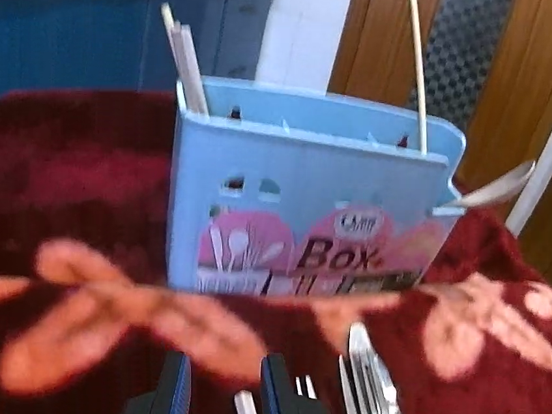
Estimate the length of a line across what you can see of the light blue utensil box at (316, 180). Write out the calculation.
Real size: about 12.6 cm
Endpoints: (309, 294), (323, 93)
Apparent size = sqrt((323 - 309)^2 + (294 - 93)^2) = 201 px
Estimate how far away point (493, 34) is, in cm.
102.0
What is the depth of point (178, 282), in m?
0.241
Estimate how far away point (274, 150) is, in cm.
17.9
